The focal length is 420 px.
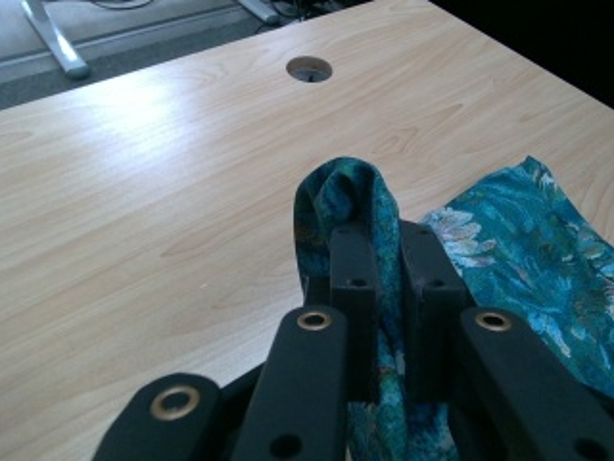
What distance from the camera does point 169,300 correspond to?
274mm

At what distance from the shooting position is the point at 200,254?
297 millimetres

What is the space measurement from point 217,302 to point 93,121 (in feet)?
0.698

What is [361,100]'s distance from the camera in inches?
16.40

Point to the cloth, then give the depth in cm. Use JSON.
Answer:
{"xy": [344, 196], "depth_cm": 10.5}

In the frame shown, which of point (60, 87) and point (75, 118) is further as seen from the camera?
point (60, 87)

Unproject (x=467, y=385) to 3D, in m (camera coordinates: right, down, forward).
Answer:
(0.028, 0.027, 0.069)

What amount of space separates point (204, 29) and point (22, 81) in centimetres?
65.8

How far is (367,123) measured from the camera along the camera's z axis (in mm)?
396

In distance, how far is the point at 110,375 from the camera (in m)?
0.245

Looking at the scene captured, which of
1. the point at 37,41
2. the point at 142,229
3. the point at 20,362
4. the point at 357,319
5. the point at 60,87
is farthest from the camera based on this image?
the point at 37,41

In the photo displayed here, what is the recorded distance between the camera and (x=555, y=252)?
27.8cm

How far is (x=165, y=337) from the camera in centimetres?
25.9

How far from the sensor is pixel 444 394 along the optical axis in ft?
0.262

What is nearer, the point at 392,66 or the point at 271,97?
the point at 271,97

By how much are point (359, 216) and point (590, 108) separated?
469 millimetres

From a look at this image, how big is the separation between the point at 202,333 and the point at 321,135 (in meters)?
0.207

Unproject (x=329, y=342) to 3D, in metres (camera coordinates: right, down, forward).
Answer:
(0.004, 0.018, 0.066)
